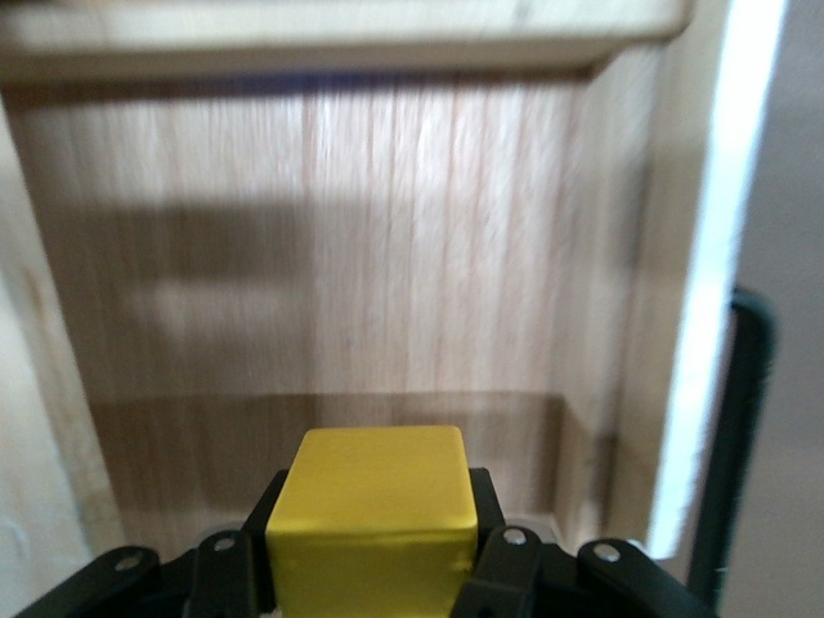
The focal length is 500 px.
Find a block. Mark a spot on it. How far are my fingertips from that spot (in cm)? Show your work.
Where the fingertips would meet: pixel (382, 492), depth ≈ 16.4 cm
Block: pixel (374, 527), depth ≈ 11.5 cm
Forward = object depth − fingertip depth = 11.5 − 16.4 = -4.9 cm
Right of the fingertips ≈ 0.1 cm
Down from the fingertips ≈ -1.0 cm
Total distance = √(forward² + right² + down²) = √((-4.9)² + 0.1² + (-1.0)²) = 5.0 cm
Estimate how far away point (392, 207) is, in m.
0.17
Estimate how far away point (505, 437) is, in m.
0.19
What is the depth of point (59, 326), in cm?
12.8
